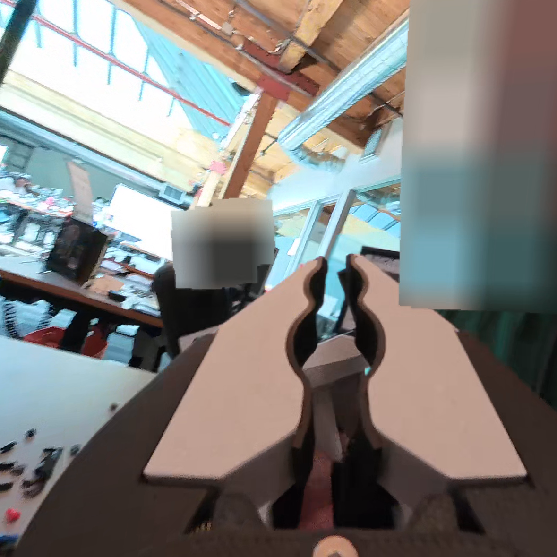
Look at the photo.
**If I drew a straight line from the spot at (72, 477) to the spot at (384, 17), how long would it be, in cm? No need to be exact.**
401 cm

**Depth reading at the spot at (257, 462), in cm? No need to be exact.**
7 cm

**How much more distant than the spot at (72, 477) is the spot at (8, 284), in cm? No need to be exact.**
159 cm

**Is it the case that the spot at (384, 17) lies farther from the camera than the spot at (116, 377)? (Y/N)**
Y

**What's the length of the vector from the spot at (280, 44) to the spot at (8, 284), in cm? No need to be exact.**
357 cm

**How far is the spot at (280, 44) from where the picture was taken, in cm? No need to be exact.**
408 cm

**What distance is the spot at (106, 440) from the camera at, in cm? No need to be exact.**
7 cm

